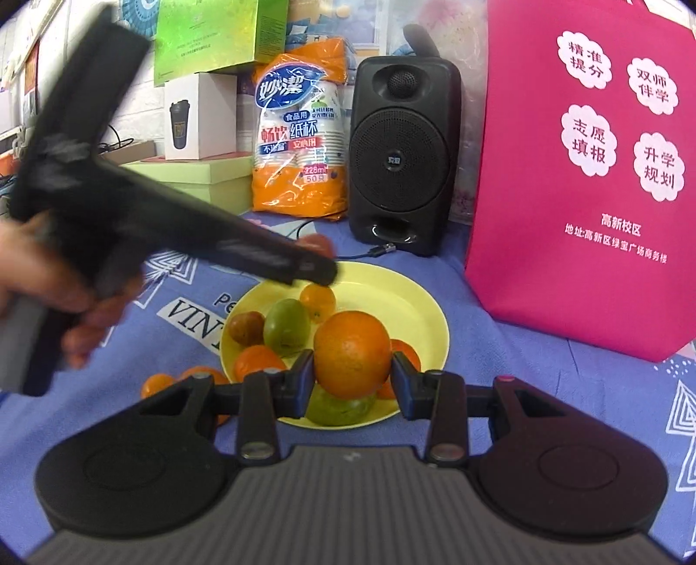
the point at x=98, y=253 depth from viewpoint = 10.8 cm
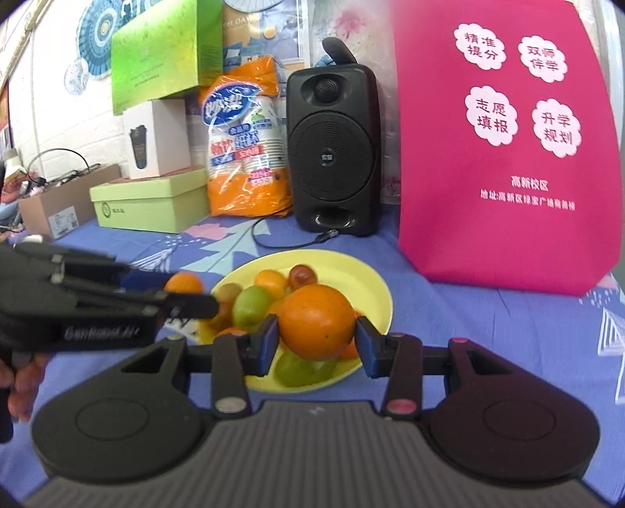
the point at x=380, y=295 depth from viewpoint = 26.9 cm
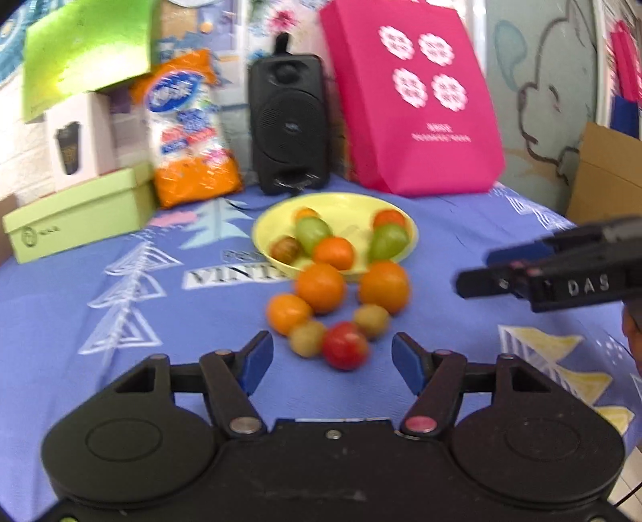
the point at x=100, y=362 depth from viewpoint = 17.3 cm
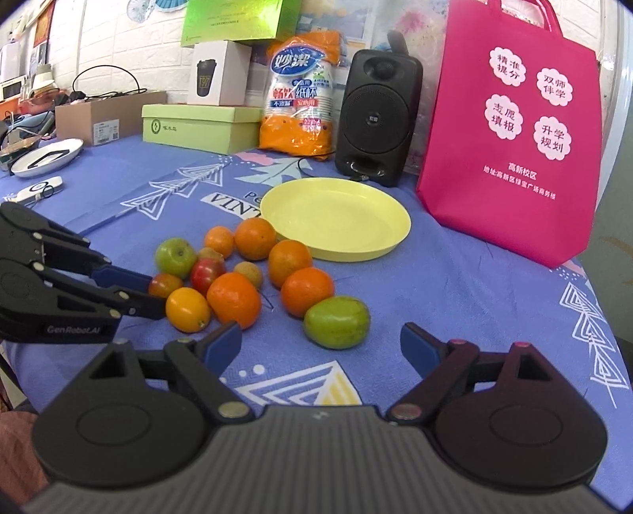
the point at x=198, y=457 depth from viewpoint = 4.1 cm
